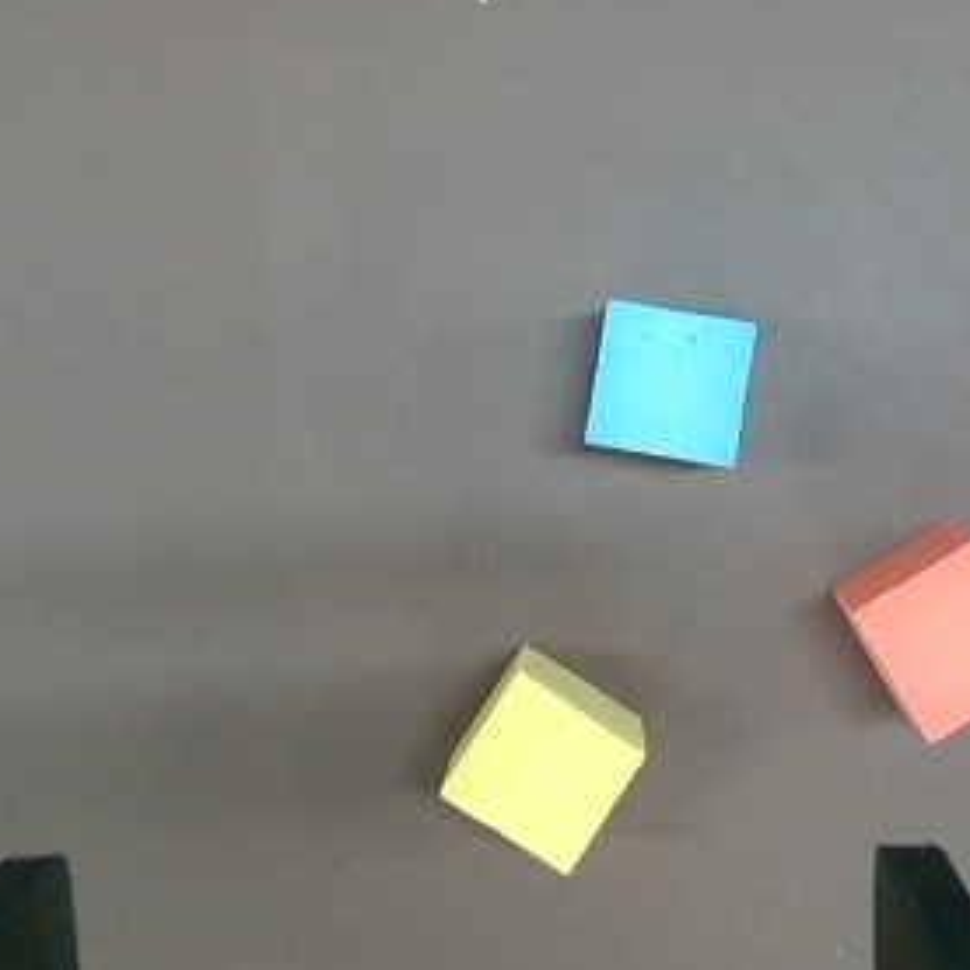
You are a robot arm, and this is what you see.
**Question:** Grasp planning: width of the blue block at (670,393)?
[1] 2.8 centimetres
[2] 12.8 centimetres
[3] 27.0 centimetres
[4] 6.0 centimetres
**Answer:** 4

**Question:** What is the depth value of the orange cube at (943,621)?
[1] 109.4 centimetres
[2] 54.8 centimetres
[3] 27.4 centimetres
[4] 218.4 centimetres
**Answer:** 2

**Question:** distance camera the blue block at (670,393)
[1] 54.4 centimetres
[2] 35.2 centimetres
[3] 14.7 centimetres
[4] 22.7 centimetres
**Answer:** 1

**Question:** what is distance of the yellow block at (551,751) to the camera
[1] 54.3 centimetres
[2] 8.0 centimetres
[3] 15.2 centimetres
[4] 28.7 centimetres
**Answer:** 1

